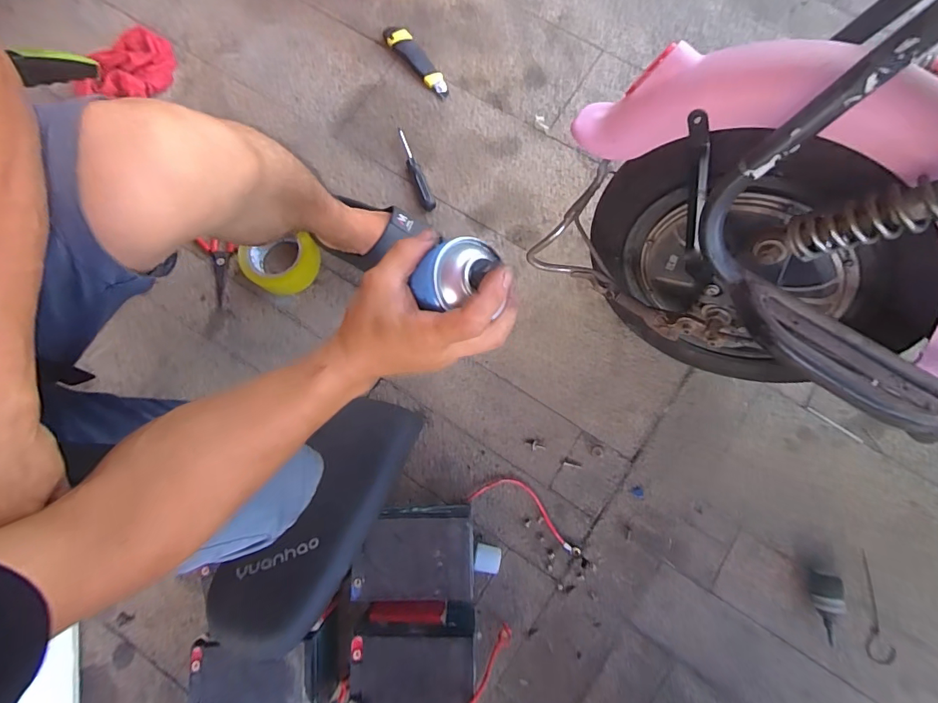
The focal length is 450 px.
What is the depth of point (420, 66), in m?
0.788
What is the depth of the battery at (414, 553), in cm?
60.2
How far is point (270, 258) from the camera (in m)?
0.700
